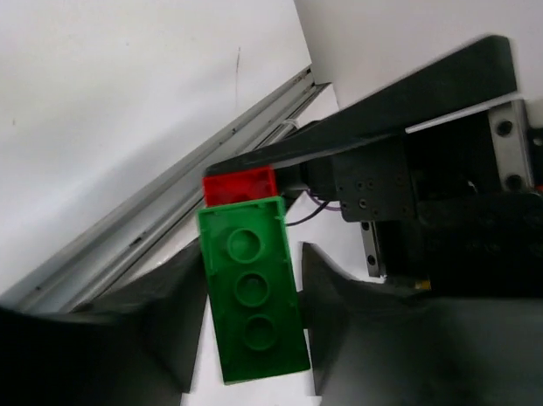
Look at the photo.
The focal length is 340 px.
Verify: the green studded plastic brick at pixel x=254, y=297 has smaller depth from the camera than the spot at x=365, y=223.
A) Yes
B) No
A
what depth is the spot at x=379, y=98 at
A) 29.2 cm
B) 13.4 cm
B
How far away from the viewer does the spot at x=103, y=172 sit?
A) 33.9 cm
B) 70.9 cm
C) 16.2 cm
A
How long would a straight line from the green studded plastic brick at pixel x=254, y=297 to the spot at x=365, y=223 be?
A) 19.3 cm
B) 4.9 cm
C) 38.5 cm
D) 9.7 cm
D
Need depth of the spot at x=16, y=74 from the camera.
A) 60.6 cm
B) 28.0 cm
B
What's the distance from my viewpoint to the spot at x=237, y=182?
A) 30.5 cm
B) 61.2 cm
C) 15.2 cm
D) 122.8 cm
C
